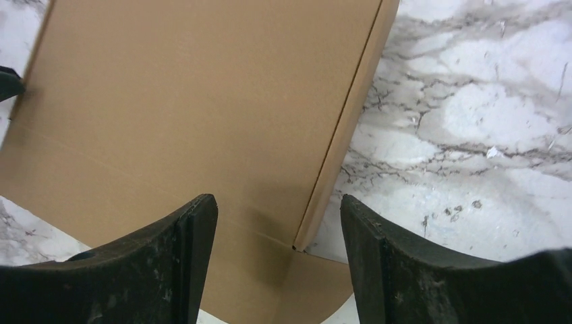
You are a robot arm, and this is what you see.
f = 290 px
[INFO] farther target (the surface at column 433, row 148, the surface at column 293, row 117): surface at column 433, row 148
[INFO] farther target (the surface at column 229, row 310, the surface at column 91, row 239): surface at column 91, row 239
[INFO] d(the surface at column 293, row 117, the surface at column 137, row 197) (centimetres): 12.0
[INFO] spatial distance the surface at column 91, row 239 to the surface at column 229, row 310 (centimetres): 11.4
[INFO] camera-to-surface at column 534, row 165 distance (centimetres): 19.2
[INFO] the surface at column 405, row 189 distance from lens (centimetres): 21.2
